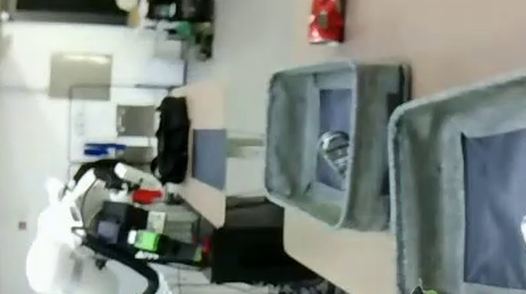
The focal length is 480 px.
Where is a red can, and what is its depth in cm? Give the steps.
Position in the image: (327, 1)
Edge pixels: (310, 4), (345, 5)
Size in pixels = sqrt((345 - 310)**2 + (5 - 4)**2) = 35 px
True size ~ 5.6 cm
Depth = focal length * true size / size in pixels = 480 * 5.6 / 35 = 76.8 cm
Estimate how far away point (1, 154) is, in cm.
565.1
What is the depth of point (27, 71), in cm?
549.0
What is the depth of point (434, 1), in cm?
53.1
